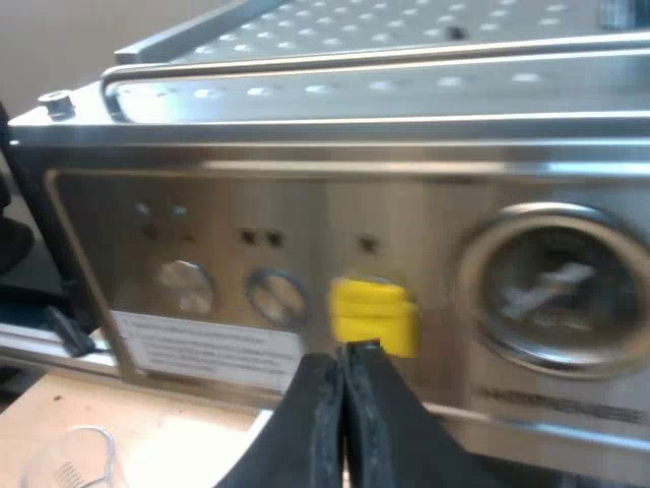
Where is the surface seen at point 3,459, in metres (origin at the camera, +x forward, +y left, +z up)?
(0.520, 0.275, -0.170)

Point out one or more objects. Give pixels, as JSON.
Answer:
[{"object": "round gauge", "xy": [554, 290]}, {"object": "white label", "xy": [203, 351]}, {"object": "yellow button", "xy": [374, 313]}]

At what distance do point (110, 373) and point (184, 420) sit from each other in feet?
0.33

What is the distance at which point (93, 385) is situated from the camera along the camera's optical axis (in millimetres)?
588

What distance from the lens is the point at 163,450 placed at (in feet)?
1.65

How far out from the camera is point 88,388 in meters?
0.58

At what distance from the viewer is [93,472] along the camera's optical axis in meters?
0.49

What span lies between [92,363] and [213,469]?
18.6cm

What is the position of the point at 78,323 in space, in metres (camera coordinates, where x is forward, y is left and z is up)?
(0.649, 0.265, -0.071)

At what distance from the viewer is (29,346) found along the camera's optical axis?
0.63m

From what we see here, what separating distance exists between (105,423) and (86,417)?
0.02 m

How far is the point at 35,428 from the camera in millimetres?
548

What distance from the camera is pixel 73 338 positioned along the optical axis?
607mm

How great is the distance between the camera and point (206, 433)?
0.51 m
